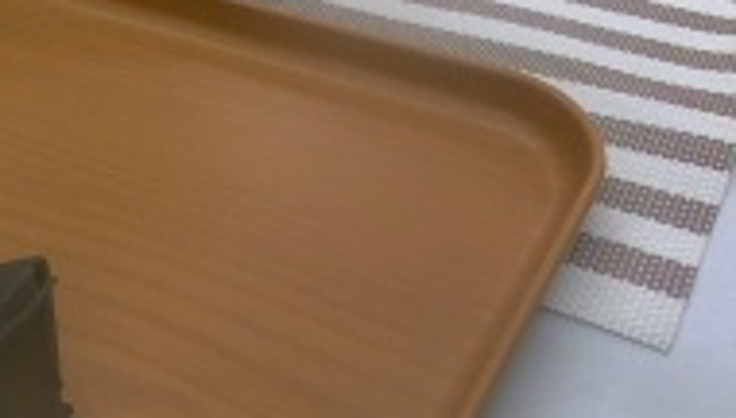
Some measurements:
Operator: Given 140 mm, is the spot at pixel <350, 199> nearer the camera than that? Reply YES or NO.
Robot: NO
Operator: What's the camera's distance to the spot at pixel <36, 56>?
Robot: 246 mm
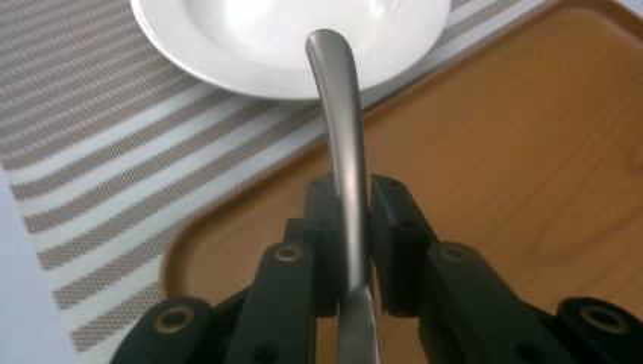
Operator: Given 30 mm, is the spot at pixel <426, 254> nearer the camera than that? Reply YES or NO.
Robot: NO
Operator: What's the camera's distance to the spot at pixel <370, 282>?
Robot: 91 mm
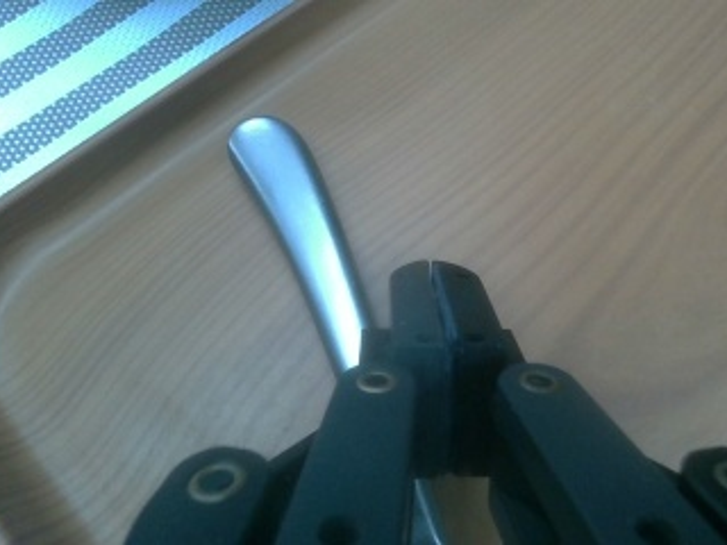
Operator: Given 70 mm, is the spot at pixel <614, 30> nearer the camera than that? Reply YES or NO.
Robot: NO
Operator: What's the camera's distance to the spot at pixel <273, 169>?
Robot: 123 mm
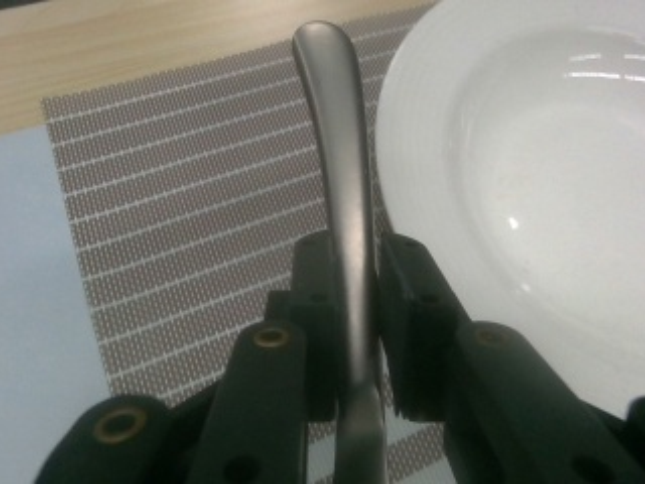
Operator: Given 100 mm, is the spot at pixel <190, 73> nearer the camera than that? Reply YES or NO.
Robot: NO
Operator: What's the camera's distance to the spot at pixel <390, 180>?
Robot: 152 mm
